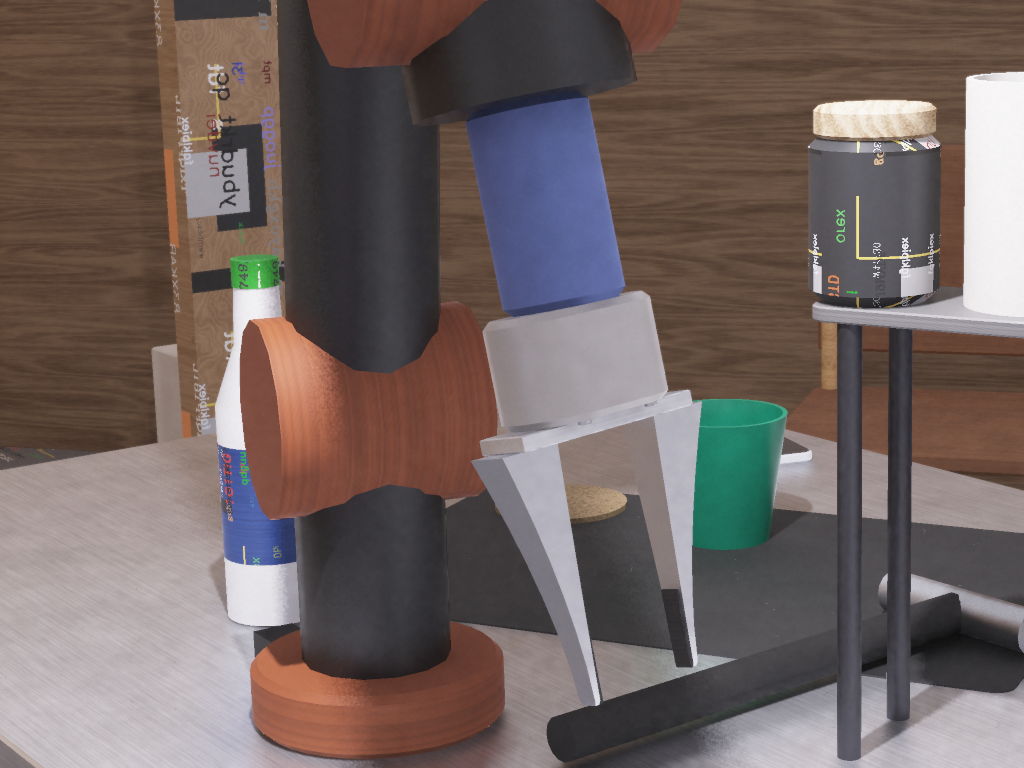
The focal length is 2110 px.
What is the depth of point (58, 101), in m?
4.93
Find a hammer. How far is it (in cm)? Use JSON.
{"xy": [780, 669], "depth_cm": 117.5}
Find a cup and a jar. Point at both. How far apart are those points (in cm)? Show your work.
Cup: at (736, 472), depth: about 144.7 cm
Jar: at (874, 203), depth: about 102.6 cm
Gap across the image: about 15.0 cm
Depth gap = 144.7 - 102.6 = 42.1 cm
Distance = sqrt(gap across the image^2 + depth gap^2) = sqrt(15.0^2 + 42.1^2) = 44.7 cm
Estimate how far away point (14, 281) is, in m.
5.07
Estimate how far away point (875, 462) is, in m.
1.70
